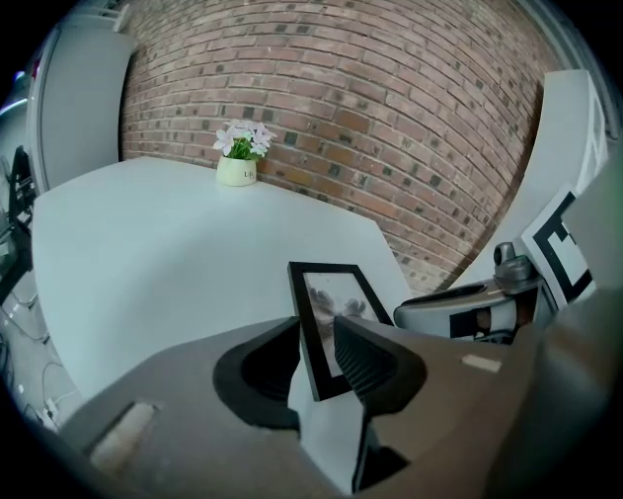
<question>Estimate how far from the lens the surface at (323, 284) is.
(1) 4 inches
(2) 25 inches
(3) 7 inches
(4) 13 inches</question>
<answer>3</answer>
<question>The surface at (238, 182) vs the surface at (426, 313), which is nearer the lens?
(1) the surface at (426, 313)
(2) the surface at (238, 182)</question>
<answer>1</answer>
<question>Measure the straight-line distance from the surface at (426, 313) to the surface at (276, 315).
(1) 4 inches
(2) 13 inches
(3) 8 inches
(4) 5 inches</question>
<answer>4</answer>
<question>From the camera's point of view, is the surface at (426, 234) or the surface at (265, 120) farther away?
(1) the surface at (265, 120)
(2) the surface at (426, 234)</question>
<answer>2</answer>
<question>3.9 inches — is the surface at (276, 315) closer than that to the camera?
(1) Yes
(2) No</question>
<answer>2</answer>
